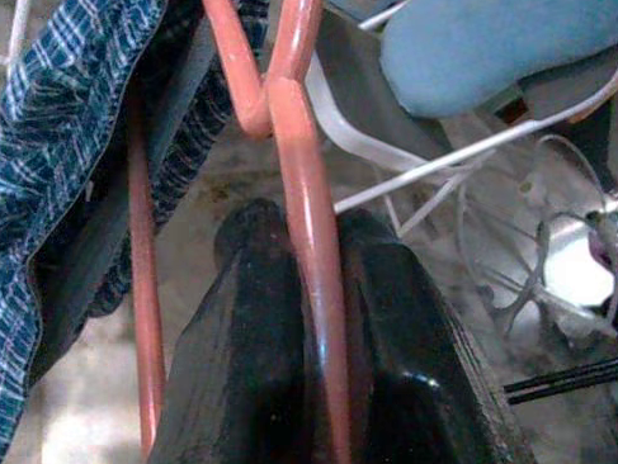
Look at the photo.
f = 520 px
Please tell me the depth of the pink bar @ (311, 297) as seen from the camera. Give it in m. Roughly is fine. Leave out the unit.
0.07
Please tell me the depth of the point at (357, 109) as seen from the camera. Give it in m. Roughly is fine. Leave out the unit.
0.85
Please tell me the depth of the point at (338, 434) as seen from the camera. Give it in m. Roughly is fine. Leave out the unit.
0.06
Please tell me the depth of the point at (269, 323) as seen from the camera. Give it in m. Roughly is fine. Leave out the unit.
0.06
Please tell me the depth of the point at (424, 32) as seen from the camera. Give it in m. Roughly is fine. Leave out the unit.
0.94
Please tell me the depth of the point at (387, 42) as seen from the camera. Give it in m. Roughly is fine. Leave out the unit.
0.98
